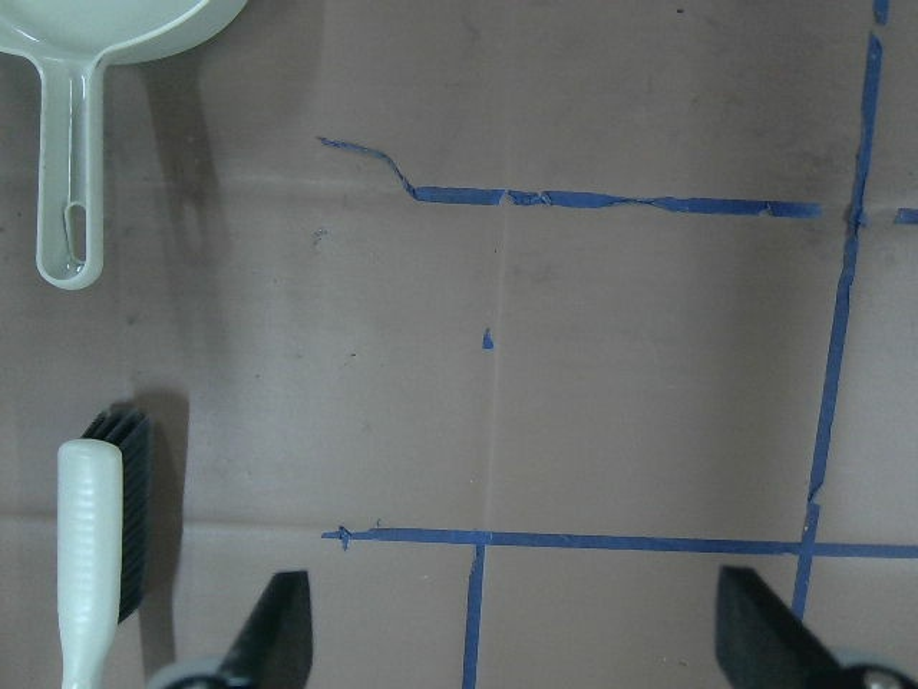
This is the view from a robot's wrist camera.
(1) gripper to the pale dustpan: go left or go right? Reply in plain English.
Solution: Left, judging by the image.
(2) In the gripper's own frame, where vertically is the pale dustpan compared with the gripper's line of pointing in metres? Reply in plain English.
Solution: Should be 0.219 meters up.
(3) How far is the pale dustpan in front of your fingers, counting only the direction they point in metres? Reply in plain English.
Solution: 0.280 meters from the fingertips.
